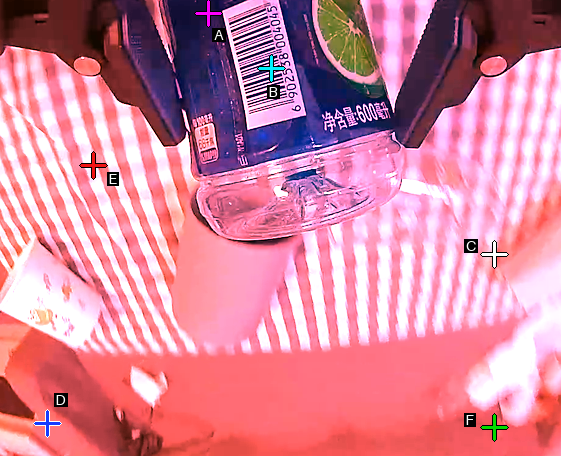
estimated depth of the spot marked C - 29 centimeters.
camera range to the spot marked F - 82 centimeters.
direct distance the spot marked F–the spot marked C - 86 centimeters.
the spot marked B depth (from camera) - 9 centimeters.
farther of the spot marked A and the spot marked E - The spot marked E.
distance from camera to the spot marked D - 66 centimeters.
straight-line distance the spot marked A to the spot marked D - 92 centimeters.
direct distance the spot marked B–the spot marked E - 20 centimeters.
